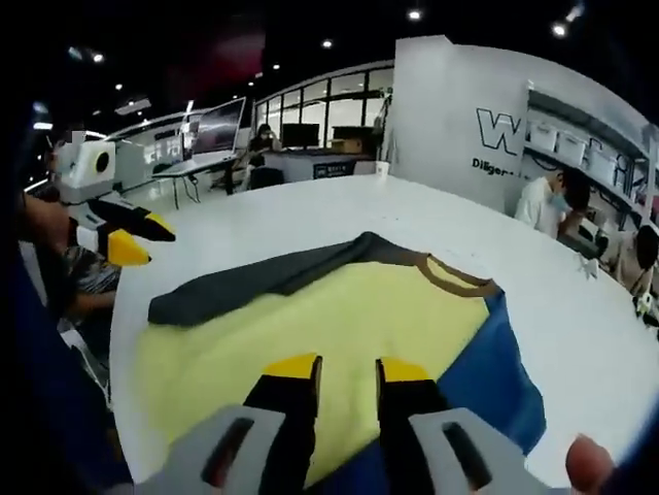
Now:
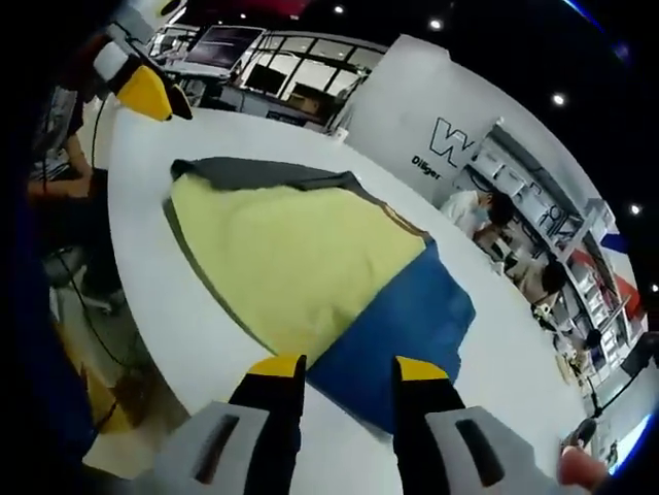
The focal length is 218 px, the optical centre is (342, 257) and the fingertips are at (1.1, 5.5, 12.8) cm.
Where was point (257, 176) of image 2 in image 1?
[235, 293]
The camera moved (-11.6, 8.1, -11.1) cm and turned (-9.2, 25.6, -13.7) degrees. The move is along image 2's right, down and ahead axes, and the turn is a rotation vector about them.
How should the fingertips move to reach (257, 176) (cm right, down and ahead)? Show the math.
Match in image 1: (235, 293)
Lens distortion: small
Without the rotation = (235, 293) rotated by (9.2, -25.6, 13.7) degrees = (63, 212)
Shift in x = 63 - 257 = -194 px
Pixels from centre = 63 - 342 = -279 px
Depth = (focal length * move right - pixels from centre * move ahead) / shift = (218 * (-11.6) - (-279) * (-11.1)) / (-194) = (-2528.8 - 3096.9) / (-194) = -5625.7 / (-194) = 29.0 cm
Right of the camera ≈ -12.6 cm
Down from the camera ≈ -12.0 cm
From the fingertips = (right, down, depth) - fingertips = (-12.6, -12.0, 29.0) - (1.1, 5.5, 12.8) = (-13.7, -17.5, 16.2) cm
Between the fingers? no
